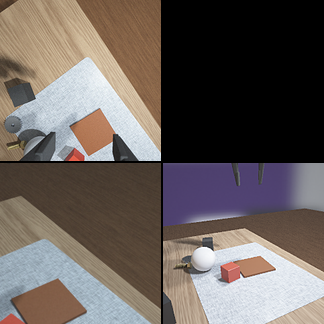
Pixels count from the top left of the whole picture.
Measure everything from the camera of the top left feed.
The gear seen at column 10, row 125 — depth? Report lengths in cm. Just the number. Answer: 38.6
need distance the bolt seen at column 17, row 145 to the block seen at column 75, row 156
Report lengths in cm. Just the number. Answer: 15.9
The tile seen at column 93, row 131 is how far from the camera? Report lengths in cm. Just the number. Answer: 37.4
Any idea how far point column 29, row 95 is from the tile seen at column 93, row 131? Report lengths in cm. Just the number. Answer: 19.7
